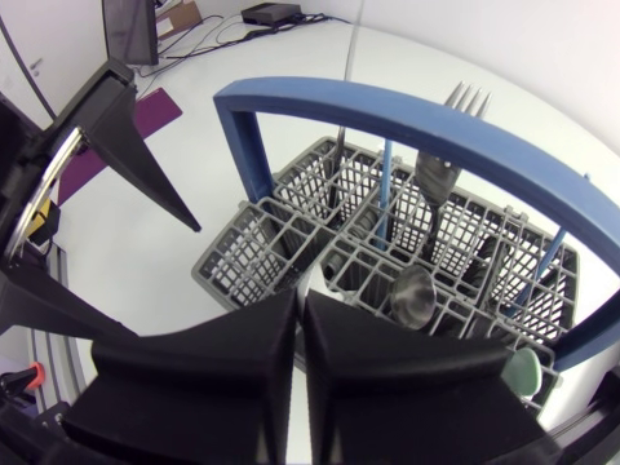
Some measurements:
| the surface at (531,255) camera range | 5.7 inches |
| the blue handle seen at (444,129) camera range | 2.8 inches |
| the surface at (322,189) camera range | 7.9 inches |
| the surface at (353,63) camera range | 21.2 inches |
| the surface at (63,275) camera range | 13.2 inches |
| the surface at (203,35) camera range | 36.0 inches |
